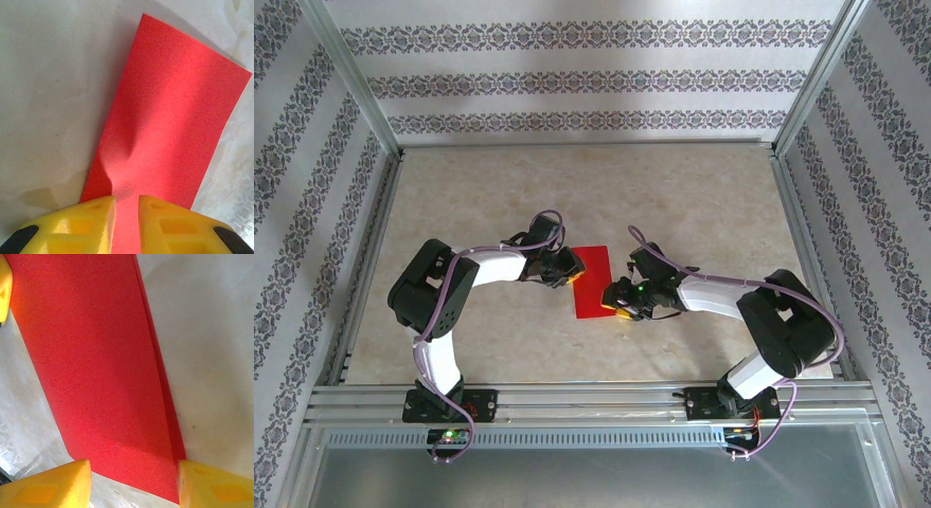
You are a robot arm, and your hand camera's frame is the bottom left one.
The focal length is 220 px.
**Do you know how far the fingertips are from the paper @ (93,363), in cm?**
Roughly 5.1cm

